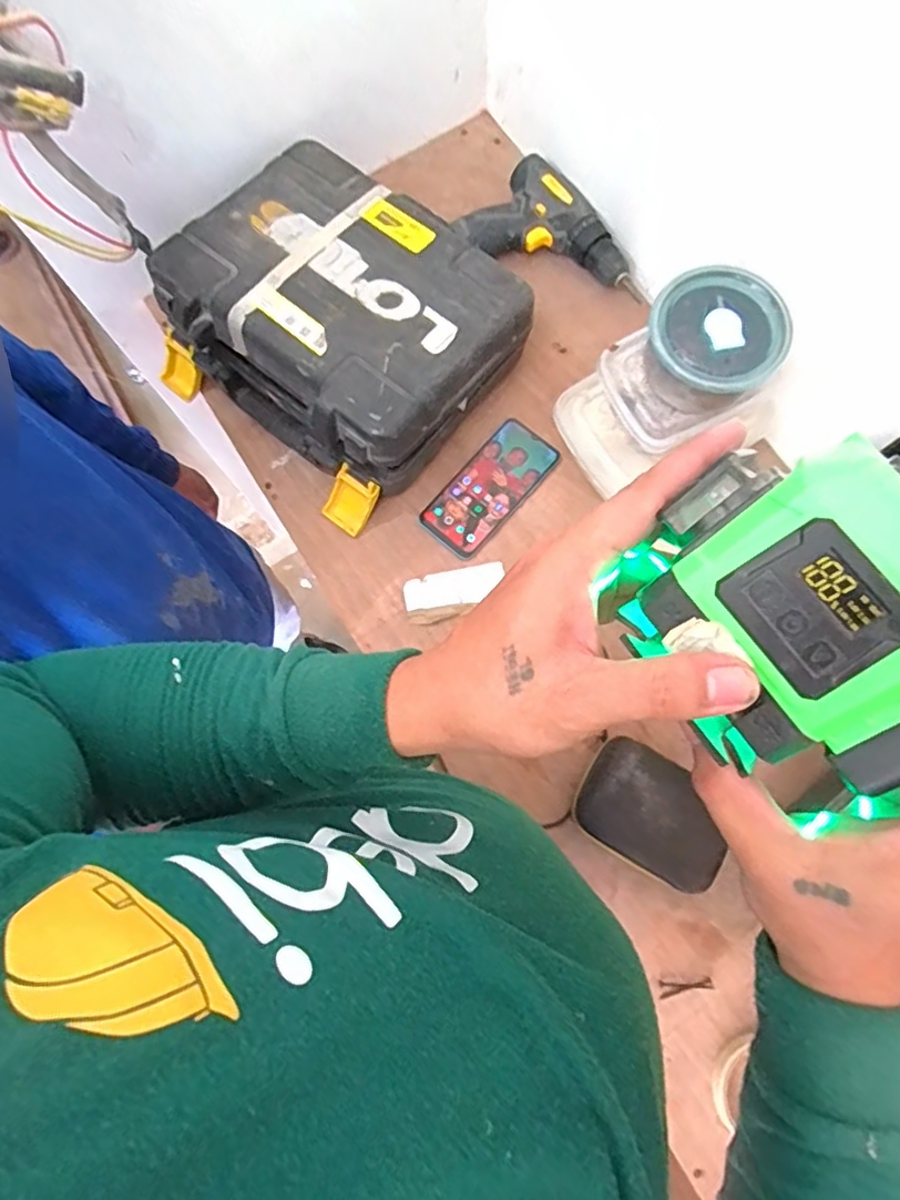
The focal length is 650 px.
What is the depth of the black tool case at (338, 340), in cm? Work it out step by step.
Endpoints: (201, 216), (457, 429)
Actual size: about 35.4 cm
Size in the image = sqrt((457 - 201)^2 + (429 - 216)^2) = 333 px
Distance = focal length * actual size / size in the image = 650 * 35.4 / 333 = 69.1 cm
